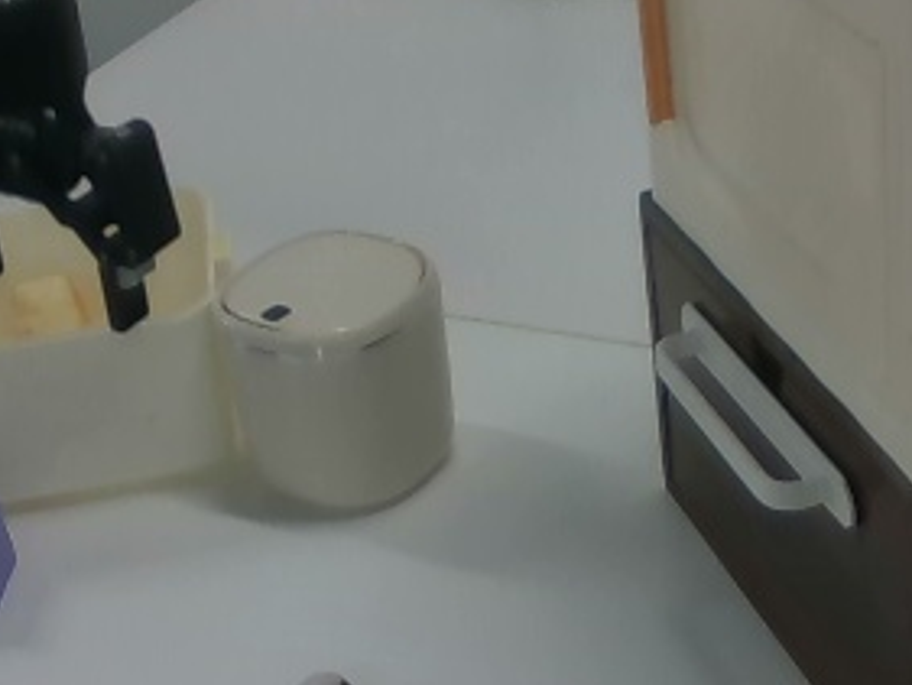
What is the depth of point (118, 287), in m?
0.906
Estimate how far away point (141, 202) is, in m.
0.870
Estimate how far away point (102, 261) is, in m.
0.893
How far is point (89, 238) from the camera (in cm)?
89.0
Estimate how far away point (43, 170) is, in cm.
87.9
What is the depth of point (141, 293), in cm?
91.2
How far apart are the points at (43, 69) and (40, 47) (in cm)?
1.0
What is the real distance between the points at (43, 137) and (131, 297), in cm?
8.3
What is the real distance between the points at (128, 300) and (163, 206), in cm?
5.1
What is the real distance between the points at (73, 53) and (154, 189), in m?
0.068
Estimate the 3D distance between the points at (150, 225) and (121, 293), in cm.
3.9
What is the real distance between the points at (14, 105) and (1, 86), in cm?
1.0
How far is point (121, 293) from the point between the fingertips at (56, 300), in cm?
5.5
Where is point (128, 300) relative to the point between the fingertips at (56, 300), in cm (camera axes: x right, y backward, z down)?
4.1, 4.0, 0.3
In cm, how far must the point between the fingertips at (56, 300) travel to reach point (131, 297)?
5.9
